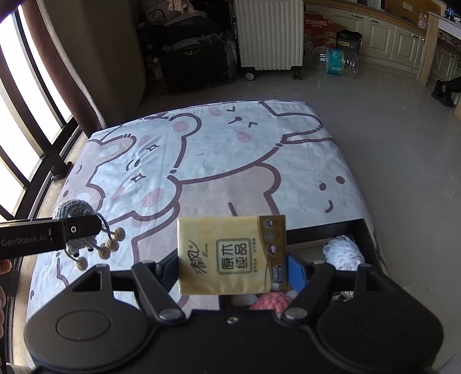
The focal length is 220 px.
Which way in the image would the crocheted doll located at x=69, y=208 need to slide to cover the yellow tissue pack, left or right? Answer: right
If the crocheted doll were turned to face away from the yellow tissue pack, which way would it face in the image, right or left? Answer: left
